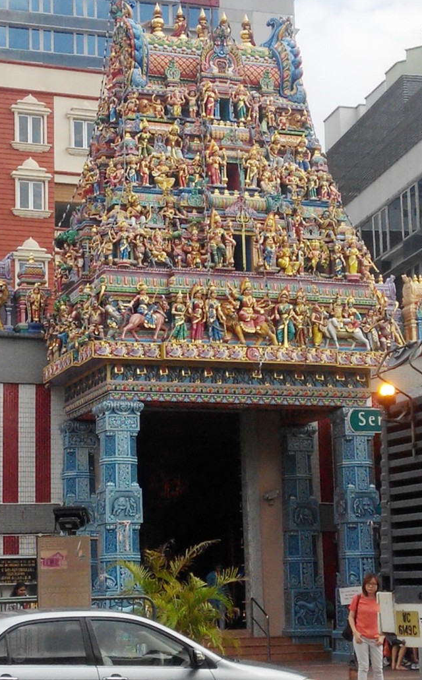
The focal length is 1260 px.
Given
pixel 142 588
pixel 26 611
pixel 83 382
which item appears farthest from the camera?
pixel 83 382

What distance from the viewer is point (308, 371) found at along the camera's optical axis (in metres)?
25.7

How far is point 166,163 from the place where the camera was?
26281 mm

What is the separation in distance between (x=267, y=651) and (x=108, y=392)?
21.0 feet

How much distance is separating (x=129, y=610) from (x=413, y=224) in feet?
86.8

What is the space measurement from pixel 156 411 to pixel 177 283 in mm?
3773

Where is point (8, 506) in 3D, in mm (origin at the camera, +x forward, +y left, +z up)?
(26026, 4190, -3459)

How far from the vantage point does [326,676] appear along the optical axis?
74.6ft

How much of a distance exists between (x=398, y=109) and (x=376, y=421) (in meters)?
29.6

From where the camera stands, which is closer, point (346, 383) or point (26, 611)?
point (26, 611)

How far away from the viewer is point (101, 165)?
2738cm

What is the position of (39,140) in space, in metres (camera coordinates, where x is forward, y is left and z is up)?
(43.93, 5.96, 6.93)

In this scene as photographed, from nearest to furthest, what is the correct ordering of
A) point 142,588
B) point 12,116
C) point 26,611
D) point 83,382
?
point 26,611 → point 142,588 → point 83,382 → point 12,116

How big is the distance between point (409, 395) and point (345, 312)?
17030mm

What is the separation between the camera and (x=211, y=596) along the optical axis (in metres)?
18.3

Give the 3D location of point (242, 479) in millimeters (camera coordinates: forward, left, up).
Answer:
(27706, -690, -3066)

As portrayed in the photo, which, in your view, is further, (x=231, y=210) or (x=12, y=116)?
(x=12, y=116)

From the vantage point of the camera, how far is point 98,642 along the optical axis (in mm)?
11992

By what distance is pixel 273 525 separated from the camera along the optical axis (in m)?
27.4

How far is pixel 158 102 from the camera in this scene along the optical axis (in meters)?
27.0

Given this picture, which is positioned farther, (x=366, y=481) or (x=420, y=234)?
(x=420, y=234)

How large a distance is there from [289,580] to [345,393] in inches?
171

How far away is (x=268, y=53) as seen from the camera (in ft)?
93.6
